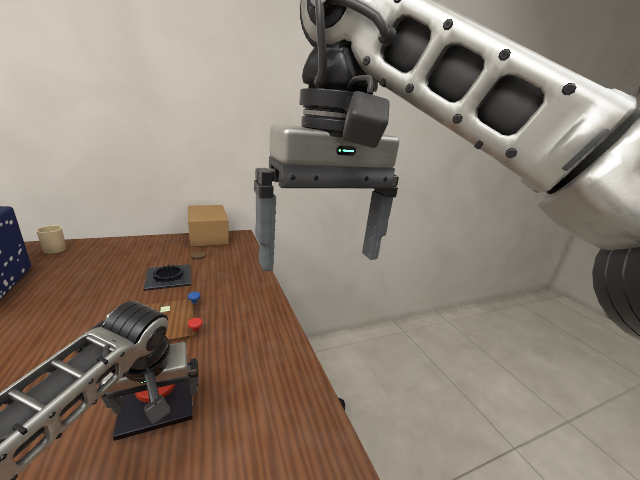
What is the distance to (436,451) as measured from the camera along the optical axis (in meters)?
1.436

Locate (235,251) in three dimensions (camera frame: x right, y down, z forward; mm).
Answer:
(-361, 49, 1264)

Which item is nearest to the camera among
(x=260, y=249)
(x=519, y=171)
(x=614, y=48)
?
(x=519, y=171)

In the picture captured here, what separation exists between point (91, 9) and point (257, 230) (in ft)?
4.431

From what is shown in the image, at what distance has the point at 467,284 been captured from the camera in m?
2.568

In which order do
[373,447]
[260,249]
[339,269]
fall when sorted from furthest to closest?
[339,269], [373,447], [260,249]

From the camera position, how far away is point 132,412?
56.5 cm

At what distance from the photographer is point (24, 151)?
113.0cm

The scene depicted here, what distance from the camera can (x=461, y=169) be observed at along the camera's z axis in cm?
201.8

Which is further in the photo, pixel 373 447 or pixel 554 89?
pixel 373 447

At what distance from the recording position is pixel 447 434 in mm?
1522

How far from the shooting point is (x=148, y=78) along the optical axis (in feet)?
3.892

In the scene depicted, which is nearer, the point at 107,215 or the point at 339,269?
the point at 107,215

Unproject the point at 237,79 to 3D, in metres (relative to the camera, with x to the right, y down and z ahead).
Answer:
(-0.364, -0.709, 1.306)

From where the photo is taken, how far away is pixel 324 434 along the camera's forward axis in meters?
0.575

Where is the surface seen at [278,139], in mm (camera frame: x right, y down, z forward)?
(-34, -82, 241)

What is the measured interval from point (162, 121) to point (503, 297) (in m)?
3.107

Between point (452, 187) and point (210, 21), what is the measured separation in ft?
5.547

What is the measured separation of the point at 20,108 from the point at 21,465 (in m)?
1.344

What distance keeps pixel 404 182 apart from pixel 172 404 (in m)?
1.682

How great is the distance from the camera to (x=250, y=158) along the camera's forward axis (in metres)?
1.459

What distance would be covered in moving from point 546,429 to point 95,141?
8.539 ft
